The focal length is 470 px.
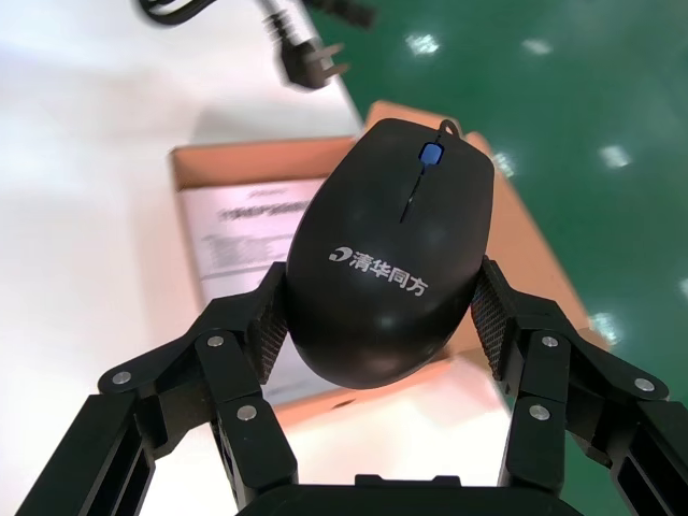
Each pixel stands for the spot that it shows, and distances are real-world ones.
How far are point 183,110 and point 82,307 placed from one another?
24.6 centimetres

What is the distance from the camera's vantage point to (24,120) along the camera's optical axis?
44.2 centimetres

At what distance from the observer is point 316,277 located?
0.432 ft

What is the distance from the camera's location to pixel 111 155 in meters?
0.453

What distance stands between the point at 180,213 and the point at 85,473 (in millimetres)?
388

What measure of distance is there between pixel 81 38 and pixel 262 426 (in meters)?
0.579

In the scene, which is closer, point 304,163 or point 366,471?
point 366,471

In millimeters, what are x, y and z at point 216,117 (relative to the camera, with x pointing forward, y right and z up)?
(522, -140, 154)

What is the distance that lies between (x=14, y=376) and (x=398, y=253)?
1.087 feet

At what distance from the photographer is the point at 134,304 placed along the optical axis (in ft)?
1.268

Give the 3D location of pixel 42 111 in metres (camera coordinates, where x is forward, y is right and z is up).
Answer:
(0.455, -0.287, 0.140)

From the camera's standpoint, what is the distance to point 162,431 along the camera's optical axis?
105 millimetres

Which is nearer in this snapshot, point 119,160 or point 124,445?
point 124,445

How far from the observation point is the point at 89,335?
14.29 inches

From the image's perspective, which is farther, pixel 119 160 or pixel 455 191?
pixel 119 160

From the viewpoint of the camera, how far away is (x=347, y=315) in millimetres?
126

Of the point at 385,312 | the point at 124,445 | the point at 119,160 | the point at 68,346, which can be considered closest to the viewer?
the point at 124,445

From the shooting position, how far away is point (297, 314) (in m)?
0.137

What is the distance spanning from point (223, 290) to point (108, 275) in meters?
0.093

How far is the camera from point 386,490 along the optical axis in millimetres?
70

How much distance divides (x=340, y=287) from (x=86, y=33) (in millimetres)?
551

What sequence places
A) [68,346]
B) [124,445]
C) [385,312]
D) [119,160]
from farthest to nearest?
1. [119,160]
2. [68,346]
3. [385,312]
4. [124,445]

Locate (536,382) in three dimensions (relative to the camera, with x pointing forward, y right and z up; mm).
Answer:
(96, 40, -26)
